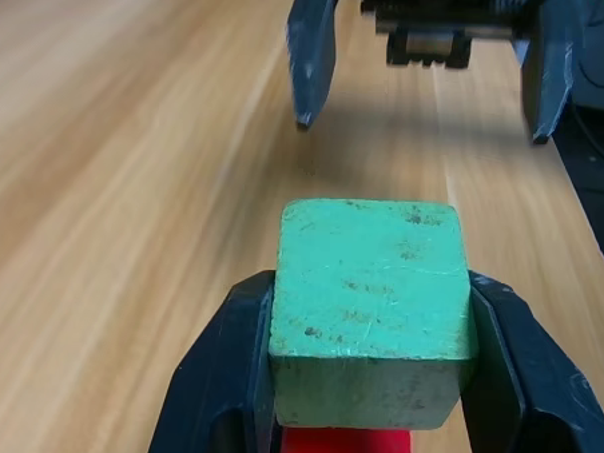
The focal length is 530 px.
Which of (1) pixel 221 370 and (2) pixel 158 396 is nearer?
(1) pixel 221 370

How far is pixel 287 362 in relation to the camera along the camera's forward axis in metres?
0.100

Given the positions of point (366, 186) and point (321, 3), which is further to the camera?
point (366, 186)

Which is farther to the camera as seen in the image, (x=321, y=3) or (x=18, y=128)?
(x=18, y=128)

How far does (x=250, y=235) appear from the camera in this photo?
28.9 cm

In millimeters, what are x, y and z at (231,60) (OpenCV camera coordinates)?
(-59, -141, 468)

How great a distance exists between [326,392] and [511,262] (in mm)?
213

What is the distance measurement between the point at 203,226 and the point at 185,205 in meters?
0.022

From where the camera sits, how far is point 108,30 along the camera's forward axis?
1.631 feet

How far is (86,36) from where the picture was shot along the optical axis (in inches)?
18.93

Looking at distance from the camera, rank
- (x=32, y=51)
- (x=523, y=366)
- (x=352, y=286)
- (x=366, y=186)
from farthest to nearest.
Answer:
(x=32, y=51)
(x=366, y=186)
(x=352, y=286)
(x=523, y=366)

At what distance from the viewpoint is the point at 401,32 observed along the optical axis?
22.4 centimetres

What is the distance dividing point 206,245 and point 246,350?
0.192 m

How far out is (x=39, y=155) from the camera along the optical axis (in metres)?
0.331

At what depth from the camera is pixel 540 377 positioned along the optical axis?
0.268 feet

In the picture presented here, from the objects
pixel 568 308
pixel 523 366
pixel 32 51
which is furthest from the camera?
pixel 32 51

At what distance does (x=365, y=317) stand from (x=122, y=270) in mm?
185

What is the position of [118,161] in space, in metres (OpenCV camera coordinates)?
(-0.112, -0.039, 0.334)

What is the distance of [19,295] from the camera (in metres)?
0.241

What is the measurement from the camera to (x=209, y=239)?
283 millimetres

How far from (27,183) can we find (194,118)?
0.400 ft

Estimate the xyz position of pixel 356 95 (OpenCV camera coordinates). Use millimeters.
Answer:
(45, -107, 441)

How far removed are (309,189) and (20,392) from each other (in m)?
0.190
